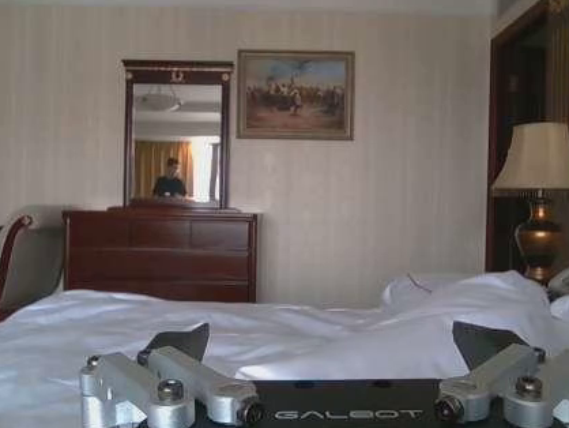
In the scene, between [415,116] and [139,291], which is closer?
[139,291]

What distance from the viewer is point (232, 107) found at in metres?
3.696

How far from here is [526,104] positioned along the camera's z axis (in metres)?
3.488

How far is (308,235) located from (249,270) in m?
0.628

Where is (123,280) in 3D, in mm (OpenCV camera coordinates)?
(-962, 395, 3245)

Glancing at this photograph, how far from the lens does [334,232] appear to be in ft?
12.182

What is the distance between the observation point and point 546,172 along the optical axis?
2276 mm

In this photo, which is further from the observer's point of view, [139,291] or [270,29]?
[270,29]

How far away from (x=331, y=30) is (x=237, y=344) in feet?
9.697

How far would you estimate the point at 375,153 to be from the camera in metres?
3.700

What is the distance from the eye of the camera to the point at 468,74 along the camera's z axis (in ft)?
12.069

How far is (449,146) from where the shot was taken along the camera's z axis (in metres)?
3.690

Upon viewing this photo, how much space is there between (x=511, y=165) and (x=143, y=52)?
254.3cm

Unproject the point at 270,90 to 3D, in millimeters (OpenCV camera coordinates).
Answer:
(-95, -847, 3688)

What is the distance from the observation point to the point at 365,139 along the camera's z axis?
369.9 centimetres

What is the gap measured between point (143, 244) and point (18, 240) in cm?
67.3

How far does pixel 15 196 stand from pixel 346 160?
90.00 inches

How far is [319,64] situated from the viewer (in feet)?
12.089

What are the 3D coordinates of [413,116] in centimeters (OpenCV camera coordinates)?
(89.5, -67.6, 369.1)

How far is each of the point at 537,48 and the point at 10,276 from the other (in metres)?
3.513
